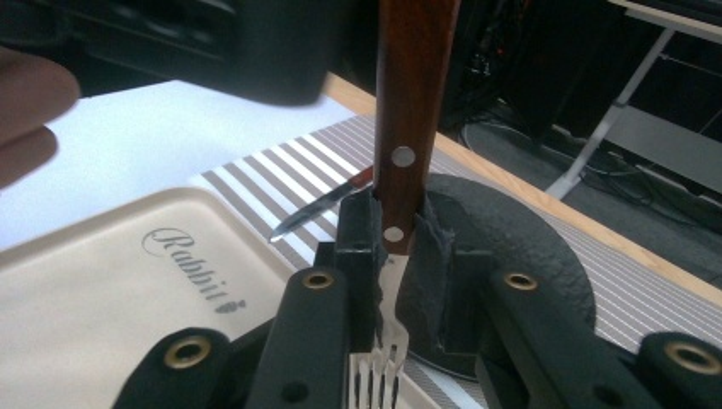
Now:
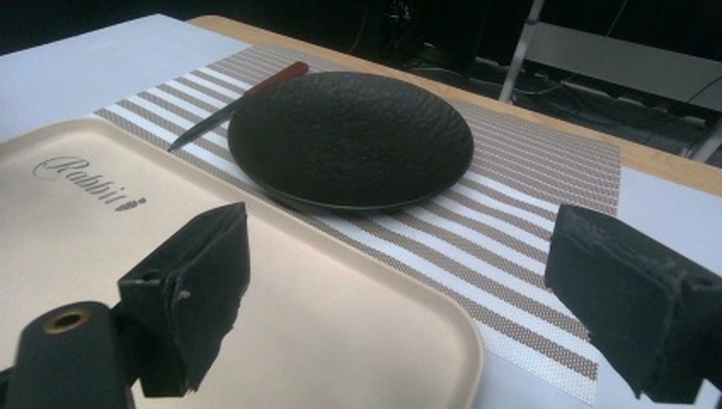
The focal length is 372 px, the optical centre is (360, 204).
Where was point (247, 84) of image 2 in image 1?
[351, 165]
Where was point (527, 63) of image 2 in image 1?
[605, 143]
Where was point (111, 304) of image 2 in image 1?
out of view
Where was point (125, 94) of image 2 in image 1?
[231, 156]
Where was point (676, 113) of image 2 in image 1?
out of view
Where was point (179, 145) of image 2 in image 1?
[281, 234]
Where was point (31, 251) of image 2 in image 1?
[131, 349]
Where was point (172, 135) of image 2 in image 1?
[275, 219]
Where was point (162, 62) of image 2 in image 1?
[269, 121]
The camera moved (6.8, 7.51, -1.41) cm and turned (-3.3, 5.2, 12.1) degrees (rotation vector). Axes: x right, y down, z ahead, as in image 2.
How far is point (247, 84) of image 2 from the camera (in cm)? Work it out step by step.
Same point in image 1: (351, 165)
Lens distortion: small
Corrected for the turn = (351, 165) rotated by (3.3, -5.2, -12.1) degrees = (307, 149)
Shift in y = 149 − 84 = 65 px
Pixels from centre = 149 − 204 = -55 px
Depth = (focal length × move down − pixels from centre × move ahead) / shift = (372 × 7.51 − (-55) × (-1.41)) / 65 = (2793.72 − 77.55) / 65 = 2716.17 / 65 = 41.8 cm
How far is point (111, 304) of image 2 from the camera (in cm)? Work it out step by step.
Same point in image 1: out of view, so can't triangulate
Depth ≈ 20.8 cm
